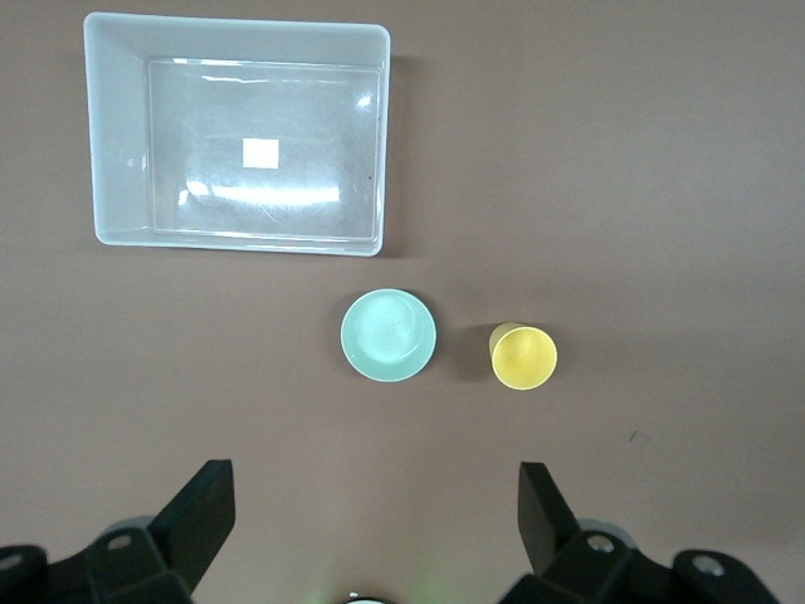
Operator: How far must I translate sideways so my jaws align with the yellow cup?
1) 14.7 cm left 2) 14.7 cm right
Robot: 2) 14.7 cm right
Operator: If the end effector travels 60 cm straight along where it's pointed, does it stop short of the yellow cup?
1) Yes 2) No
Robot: 2) No
